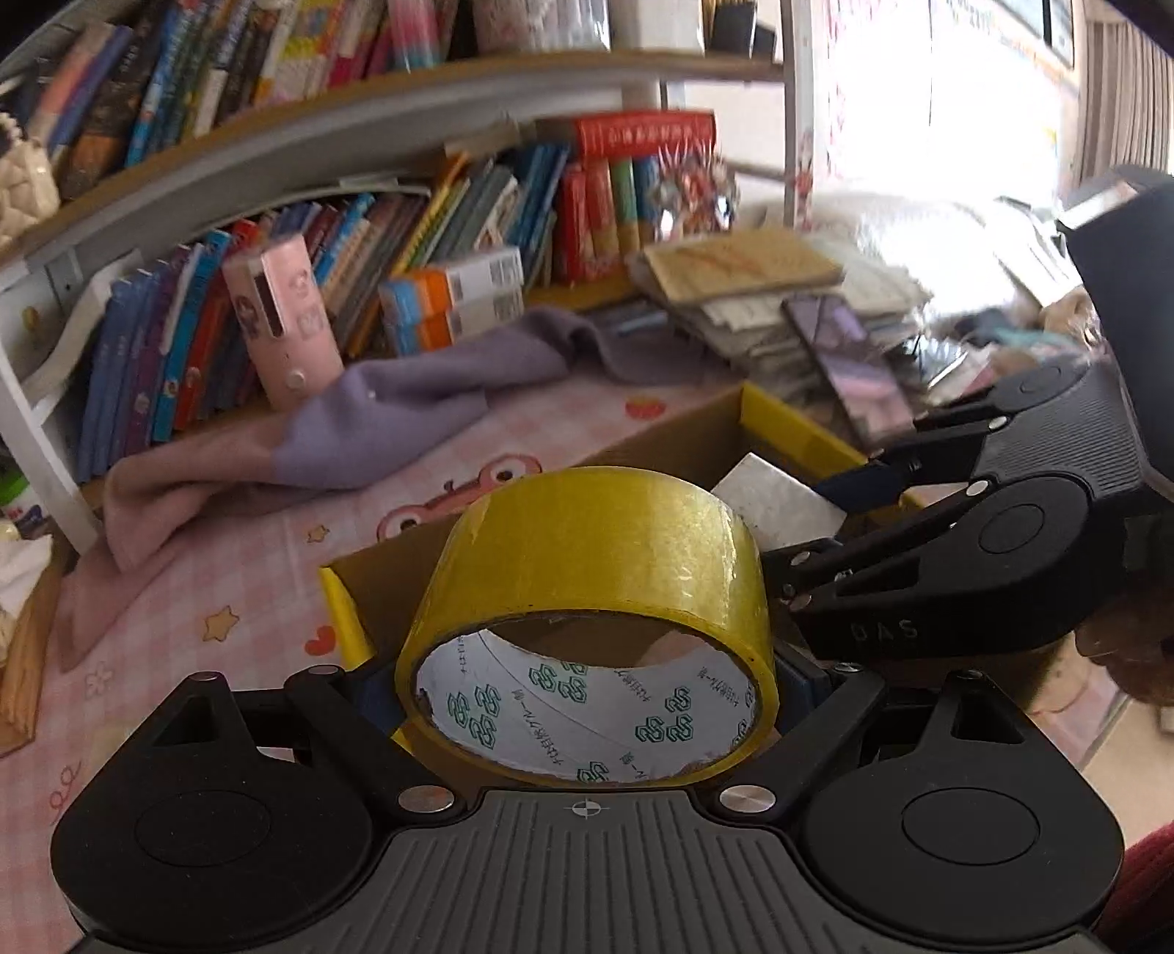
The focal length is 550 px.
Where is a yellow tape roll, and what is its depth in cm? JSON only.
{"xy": [605, 561], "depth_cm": 9.7}
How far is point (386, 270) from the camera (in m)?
0.506
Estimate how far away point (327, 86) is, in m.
0.362
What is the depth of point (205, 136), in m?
0.300
